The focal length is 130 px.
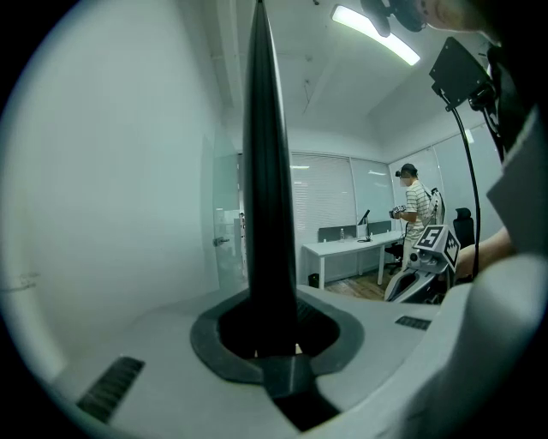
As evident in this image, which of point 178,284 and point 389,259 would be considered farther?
point 389,259

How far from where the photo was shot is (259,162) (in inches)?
2.43

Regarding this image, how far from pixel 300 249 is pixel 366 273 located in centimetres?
143.5

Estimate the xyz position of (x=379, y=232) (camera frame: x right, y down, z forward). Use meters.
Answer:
(2.154, 0.282, 2.196)

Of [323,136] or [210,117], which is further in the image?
[323,136]

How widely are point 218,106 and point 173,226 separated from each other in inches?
69.35

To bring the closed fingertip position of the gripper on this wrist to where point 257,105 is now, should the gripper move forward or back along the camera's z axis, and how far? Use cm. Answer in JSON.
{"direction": "back", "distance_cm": 4.9}

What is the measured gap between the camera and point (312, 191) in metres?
2.019

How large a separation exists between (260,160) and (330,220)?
7.245 ft

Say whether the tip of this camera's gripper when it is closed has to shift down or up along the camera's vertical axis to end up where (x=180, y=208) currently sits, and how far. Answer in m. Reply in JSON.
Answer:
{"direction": "up", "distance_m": 0.120}

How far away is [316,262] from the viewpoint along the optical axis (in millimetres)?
2028

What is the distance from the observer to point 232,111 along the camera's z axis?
182.4 centimetres

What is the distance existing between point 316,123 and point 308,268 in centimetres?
258.6

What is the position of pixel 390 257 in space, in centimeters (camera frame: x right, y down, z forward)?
(255.8, 85.4, 222.1)

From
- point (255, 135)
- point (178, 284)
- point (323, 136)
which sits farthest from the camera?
point (323, 136)

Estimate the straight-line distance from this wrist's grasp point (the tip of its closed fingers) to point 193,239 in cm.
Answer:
96.3

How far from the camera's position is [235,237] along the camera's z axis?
1.633 meters

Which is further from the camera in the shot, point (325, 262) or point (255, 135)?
point (325, 262)

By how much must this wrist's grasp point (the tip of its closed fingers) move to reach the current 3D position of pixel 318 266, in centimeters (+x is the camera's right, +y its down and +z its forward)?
(73.0, 73.8, 191.9)

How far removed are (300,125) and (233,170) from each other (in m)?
1.434

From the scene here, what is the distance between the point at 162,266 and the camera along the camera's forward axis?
0.539 meters

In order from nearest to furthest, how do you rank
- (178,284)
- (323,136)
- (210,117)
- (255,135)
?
(255,135)
(178,284)
(210,117)
(323,136)

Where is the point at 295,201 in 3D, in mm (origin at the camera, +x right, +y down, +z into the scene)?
(343, -281, 1993)

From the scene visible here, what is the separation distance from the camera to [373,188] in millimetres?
2167

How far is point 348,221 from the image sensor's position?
209.4cm

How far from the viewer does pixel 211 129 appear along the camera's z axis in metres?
1.184

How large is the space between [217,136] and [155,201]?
97.2 cm
